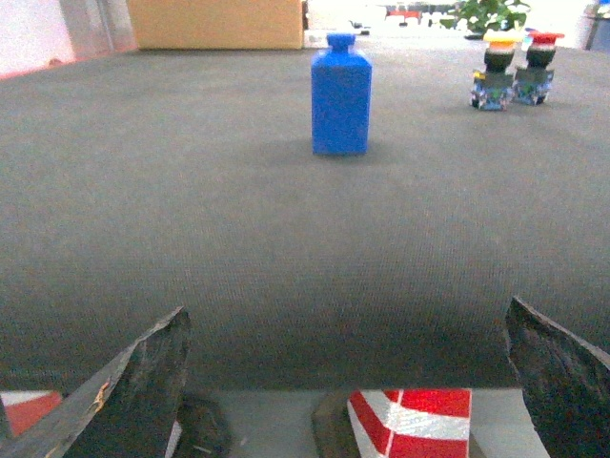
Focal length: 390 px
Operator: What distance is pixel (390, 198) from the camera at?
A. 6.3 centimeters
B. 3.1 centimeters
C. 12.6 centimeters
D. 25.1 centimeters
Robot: D. 25.1 centimeters
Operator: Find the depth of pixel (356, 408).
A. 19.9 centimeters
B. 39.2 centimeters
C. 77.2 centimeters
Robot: C. 77.2 centimeters
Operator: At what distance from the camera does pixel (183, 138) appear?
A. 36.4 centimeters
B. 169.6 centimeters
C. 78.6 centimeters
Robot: A. 36.4 centimeters
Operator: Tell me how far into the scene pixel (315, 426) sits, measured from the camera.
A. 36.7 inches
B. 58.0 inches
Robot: A. 36.7 inches
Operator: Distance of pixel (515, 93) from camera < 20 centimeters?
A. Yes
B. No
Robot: B. No
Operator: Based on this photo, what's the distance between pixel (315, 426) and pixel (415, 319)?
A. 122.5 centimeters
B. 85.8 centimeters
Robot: B. 85.8 centimeters
